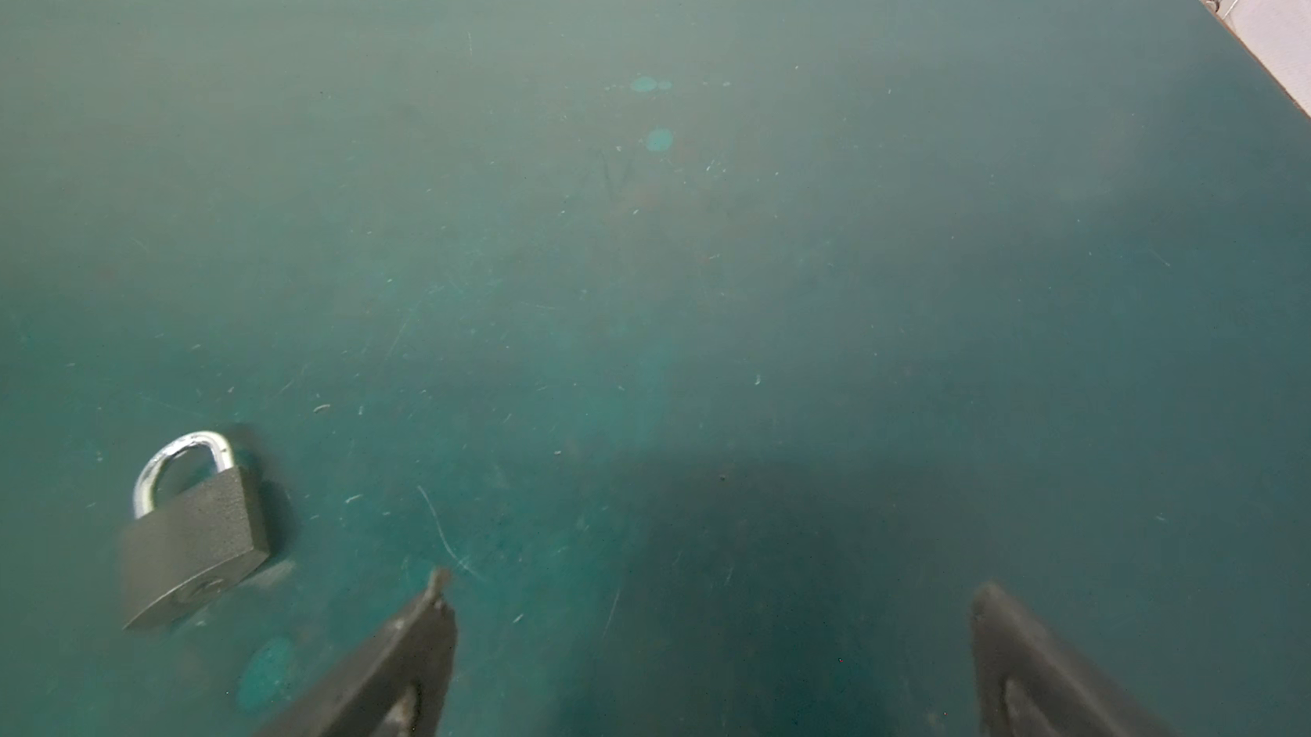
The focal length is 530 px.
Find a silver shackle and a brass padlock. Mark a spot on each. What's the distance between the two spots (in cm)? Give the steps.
Silver shackle: at (212, 440), depth ≈ 16.3 cm
Brass padlock: at (192, 544), depth ≈ 14.3 cm
Gap in the image plane ≈ 2.6 cm
Depth gap = 16.3 - 14.3 = 2.0 cm
Total distance = sqrt(gap in the image plane^2 + depth gap^2) = sqrt(2.6^2 + 2.0^2) = 3.3 cm
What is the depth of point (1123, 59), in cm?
27.2
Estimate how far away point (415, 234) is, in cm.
22.2
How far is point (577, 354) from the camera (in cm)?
18.7
